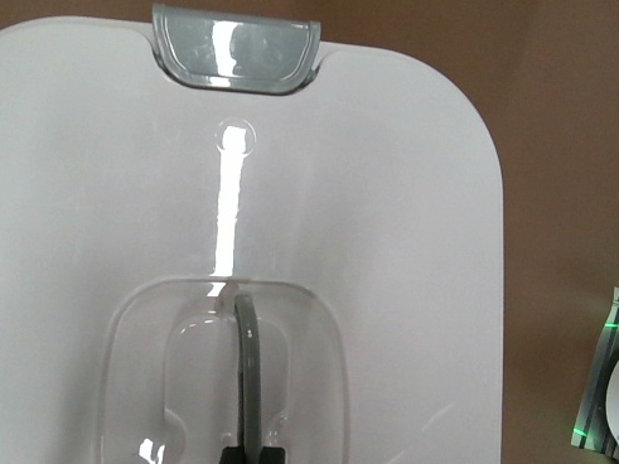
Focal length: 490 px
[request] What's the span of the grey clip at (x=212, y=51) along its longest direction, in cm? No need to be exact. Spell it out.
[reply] Six centimetres
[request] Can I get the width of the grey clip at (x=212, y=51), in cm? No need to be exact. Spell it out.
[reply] Three centimetres
